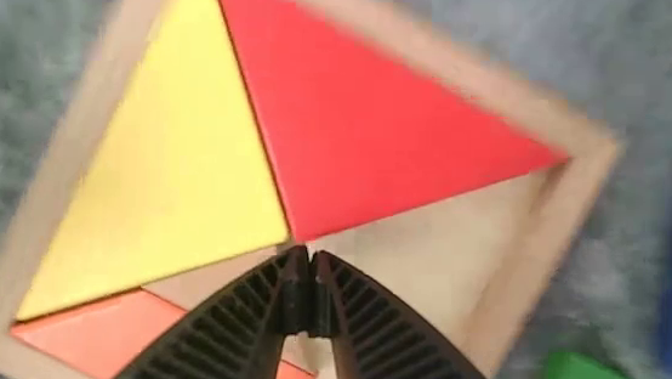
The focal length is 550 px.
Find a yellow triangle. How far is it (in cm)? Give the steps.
Location: (174, 196)
Edge pixels: (106, 132), (284, 219)
Size in the image = √((284 − 106)² + (219 − 132)²) = 198 px
Real size ≈ 4.8 cm
Depth = focal length × real size / size in the image = 550 × 4.8 / 198 = 13.3 cm
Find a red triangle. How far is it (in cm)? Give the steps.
Location: (368, 141)
Edge pixels: (291, 227), (388, 56)
Size in the image = √((388 − 291)² + (227 − 56)²) = 197 px
Real size ≈ 4.8 cm
Depth = focal length × real size / size in the image = 550 × 4.8 / 197 = 13.4 cm
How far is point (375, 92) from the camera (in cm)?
13.4
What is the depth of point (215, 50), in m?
0.132
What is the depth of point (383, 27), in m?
0.133
